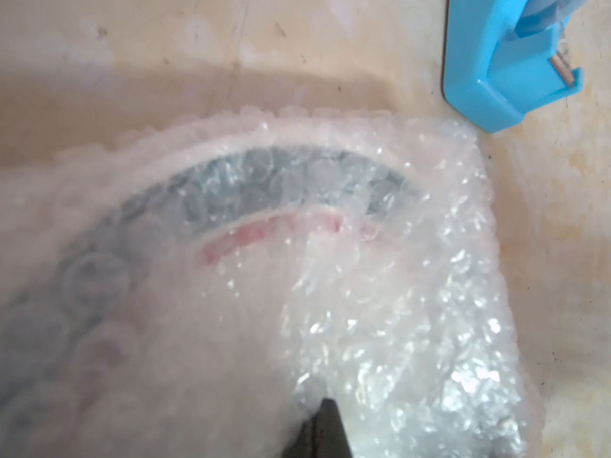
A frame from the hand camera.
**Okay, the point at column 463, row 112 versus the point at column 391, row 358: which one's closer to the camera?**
the point at column 391, row 358

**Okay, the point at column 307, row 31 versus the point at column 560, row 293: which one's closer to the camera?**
the point at column 307, row 31

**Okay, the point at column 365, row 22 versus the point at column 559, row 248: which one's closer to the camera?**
the point at column 365, row 22

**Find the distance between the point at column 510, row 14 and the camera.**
roughly 14.0 centimeters

